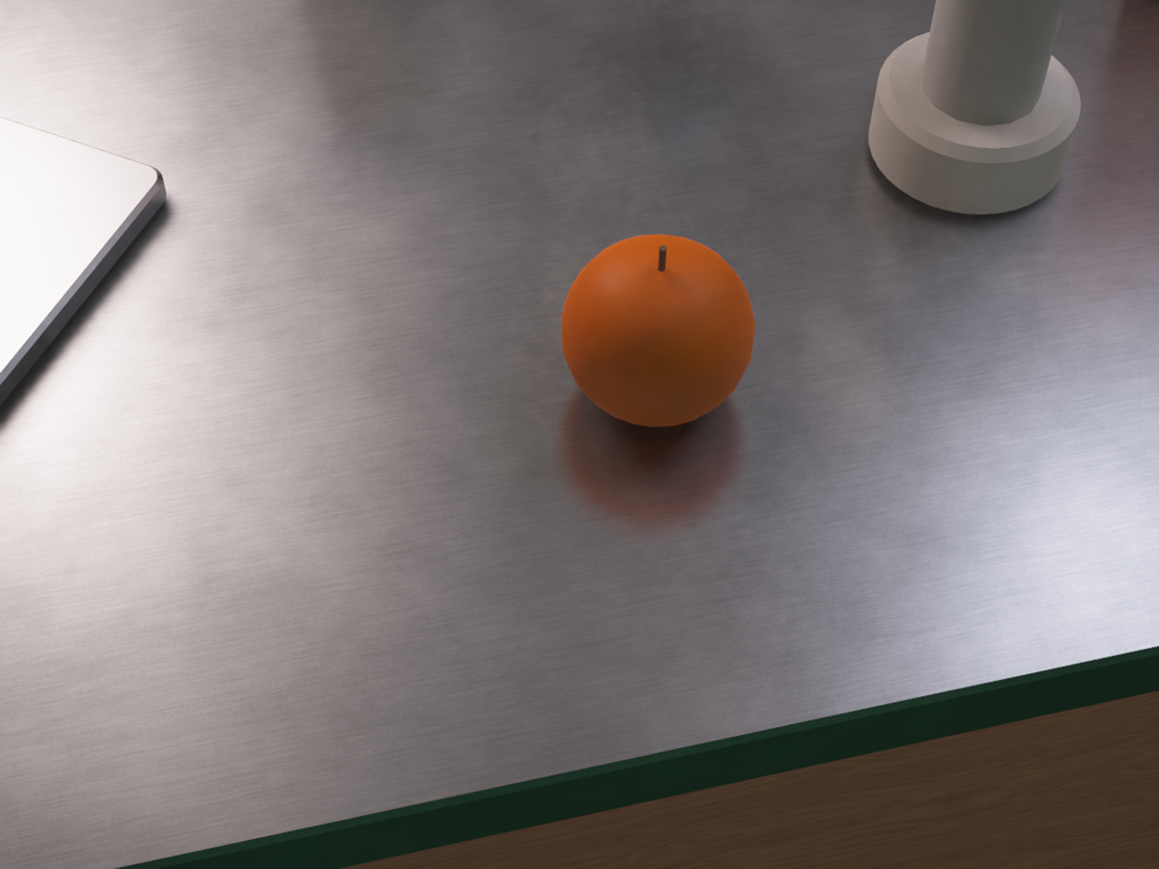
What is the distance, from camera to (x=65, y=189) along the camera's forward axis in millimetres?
722

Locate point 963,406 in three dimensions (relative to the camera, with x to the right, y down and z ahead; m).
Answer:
(0.138, -0.010, 0.675)

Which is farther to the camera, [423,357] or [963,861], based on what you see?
[963,861]

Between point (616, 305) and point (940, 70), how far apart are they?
6.92 inches

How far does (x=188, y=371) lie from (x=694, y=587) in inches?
7.96

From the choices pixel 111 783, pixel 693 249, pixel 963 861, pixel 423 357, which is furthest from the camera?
pixel 963 861

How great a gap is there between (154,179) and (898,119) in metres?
0.287

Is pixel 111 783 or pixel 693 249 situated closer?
pixel 111 783

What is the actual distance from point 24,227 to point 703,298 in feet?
0.871

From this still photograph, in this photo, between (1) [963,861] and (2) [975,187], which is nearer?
(2) [975,187]

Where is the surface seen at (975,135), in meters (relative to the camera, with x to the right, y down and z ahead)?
(0.150, -0.113, 0.712)

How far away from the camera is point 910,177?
72.9 cm

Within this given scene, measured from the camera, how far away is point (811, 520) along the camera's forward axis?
643 mm

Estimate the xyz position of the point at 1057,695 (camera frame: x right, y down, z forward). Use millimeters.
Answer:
(157, 86, 620)

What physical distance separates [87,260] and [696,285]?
0.765ft

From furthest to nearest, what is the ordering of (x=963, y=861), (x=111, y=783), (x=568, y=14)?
(x=963, y=861) > (x=568, y=14) > (x=111, y=783)

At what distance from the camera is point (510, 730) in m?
0.592

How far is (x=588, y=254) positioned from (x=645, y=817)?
2.815 ft

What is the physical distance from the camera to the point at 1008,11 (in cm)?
67.2

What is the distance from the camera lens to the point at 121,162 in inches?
28.79

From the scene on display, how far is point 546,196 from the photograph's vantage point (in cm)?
73.9

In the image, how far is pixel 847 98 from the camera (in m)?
0.776

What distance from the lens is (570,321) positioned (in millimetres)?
640
